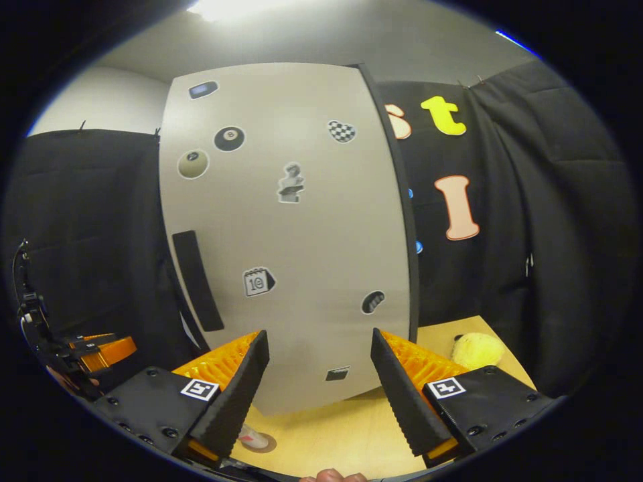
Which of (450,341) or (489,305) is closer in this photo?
(450,341)

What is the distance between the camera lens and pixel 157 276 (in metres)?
0.661

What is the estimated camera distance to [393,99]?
0.775m

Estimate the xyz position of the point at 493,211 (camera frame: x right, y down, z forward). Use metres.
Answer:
(0.764, -0.152, 0.714)

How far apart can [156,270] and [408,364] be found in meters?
0.908

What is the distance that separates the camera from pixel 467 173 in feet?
2.462

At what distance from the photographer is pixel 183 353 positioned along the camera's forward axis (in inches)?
26.73

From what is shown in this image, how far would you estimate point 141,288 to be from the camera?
0.630 meters

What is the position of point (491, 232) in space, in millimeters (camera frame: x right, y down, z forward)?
(757, -48, 729)

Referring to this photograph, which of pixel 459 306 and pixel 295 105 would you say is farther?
pixel 459 306

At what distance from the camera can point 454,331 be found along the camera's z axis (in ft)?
2.218

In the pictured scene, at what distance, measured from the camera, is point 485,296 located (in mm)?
759

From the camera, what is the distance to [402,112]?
0.777 metres

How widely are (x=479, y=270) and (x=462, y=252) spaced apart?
0.138 metres

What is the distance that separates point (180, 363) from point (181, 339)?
0.168m

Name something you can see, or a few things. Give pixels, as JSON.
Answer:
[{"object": "cabinet door", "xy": [289, 227]}]

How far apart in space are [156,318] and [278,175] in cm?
88.5
